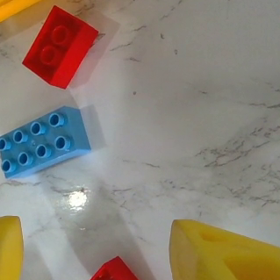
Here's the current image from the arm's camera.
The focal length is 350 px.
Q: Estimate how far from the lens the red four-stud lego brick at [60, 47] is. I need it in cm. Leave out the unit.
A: 23.9
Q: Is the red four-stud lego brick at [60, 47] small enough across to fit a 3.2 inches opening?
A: yes
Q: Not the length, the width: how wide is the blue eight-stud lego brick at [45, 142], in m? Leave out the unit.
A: 0.033
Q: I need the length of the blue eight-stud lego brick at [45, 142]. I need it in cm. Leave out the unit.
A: 6.6
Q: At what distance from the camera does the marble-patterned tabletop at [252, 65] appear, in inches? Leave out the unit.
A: 7.7
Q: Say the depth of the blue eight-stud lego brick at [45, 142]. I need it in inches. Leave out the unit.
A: 9.2
